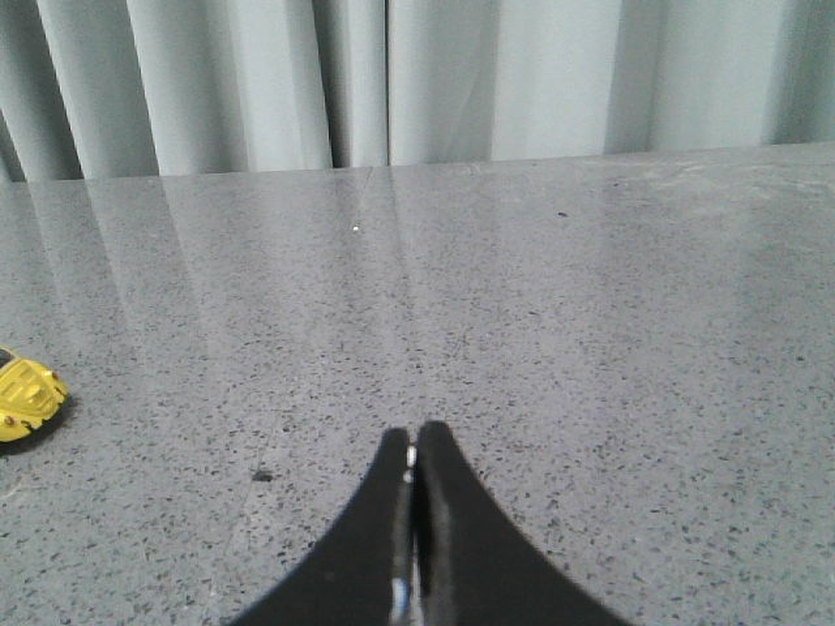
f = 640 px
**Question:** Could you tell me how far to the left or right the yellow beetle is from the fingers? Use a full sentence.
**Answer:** Taken left-right from the claw, the yellow beetle is located 161 millimeters to the left.

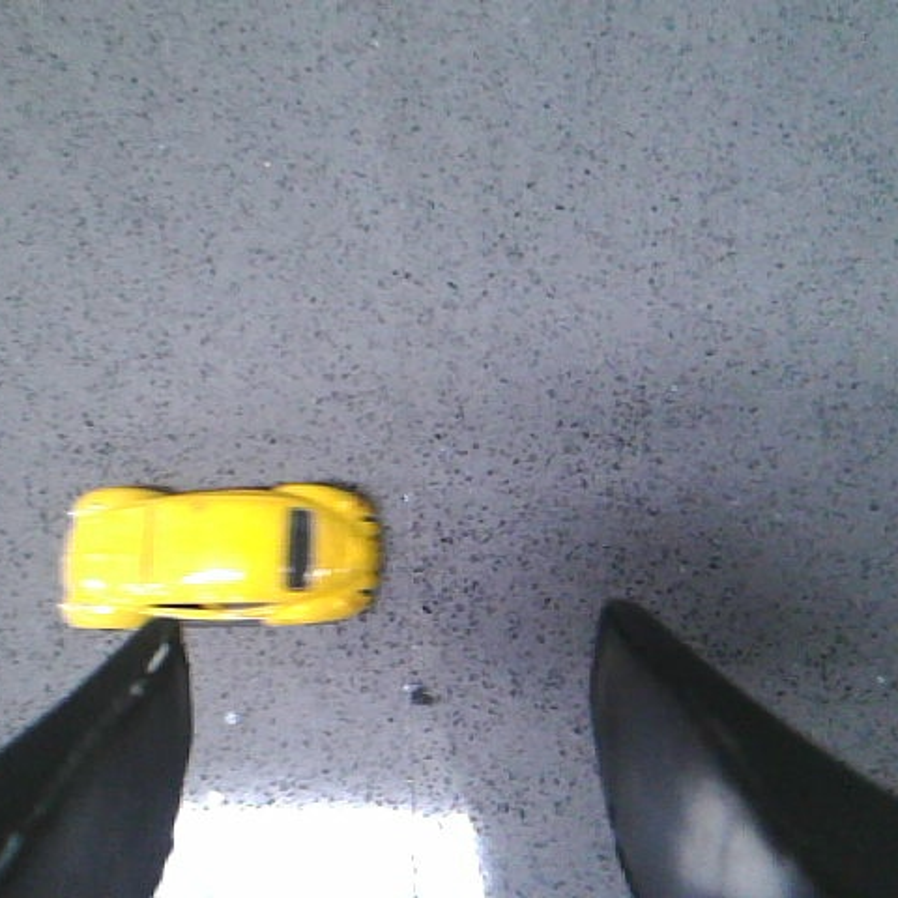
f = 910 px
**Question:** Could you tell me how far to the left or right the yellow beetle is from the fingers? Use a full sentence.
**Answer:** Taken left-right from the claw, the yellow beetle is located 33 millimeters to the left.

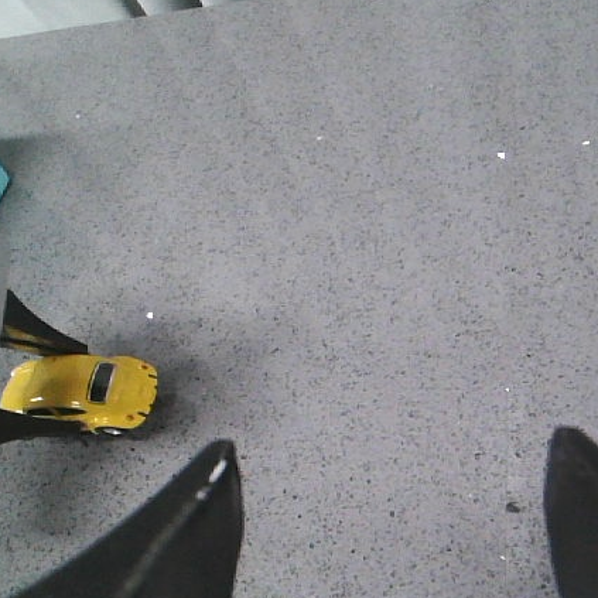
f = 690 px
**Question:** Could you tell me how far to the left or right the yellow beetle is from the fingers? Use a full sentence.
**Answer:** Taken left-right from the claw, the yellow beetle is located 162 millimeters to the left.

